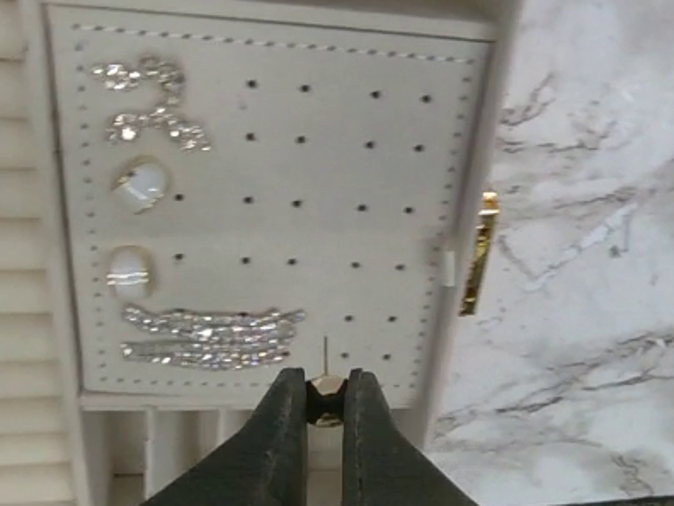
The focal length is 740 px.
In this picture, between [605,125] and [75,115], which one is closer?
[75,115]

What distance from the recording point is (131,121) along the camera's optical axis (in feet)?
0.55

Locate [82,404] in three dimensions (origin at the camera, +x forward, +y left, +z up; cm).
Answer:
(20.2, 6.9, -4.2)

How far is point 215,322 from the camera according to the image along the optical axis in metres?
0.20

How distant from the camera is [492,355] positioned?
311 mm

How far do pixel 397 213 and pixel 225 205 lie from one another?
4.3 cm

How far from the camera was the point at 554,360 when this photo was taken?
31.7 centimetres

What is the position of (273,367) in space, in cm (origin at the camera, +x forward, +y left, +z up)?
(20.4, 1.7, -3.2)

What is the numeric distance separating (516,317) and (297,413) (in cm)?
20.5

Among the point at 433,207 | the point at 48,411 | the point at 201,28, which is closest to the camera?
the point at 201,28

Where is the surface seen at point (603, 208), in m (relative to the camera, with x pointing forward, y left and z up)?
(0.283, -0.104, 0.017)

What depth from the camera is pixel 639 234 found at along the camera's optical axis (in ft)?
0.95

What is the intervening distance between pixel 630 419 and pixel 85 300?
0.859ft

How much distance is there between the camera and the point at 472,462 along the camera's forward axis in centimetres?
34.0

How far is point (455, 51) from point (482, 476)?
9.36 inches

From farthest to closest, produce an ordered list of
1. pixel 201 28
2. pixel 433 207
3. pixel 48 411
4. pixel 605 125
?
pixel 605 125 → pixel 48 411 → pixel 433 207 → pixel 201 28

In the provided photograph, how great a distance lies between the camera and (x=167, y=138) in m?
0.17

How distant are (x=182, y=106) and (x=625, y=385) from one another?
0.817ft

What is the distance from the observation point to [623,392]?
0.33 m

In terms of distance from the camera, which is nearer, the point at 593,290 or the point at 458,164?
the point at 458,164

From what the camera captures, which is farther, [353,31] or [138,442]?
[138,442]

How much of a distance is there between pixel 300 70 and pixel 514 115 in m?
0.12

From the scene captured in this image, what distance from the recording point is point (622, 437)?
0.34 meters
